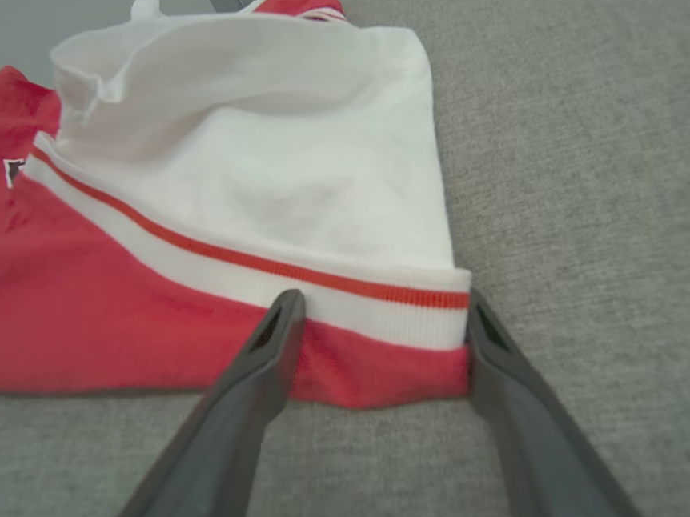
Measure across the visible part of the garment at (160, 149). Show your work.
Physical size ≈ 10.7 cm
Endpoints: (160, 14), (160, 386)
Size in pixels = 386 - 14 = 372 px
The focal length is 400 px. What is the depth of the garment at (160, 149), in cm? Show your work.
Distance = focal length · physical size / size in pixels = 400 · 10.7 / 372 = 11.5 cm
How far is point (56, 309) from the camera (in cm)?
12.8
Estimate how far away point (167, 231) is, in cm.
11.9
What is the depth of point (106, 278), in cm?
12.6
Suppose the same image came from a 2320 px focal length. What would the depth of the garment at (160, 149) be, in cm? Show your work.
Distance = focal length · physical size / size in pixels = 2320 · 10.7 / 372 = 66.7 cm
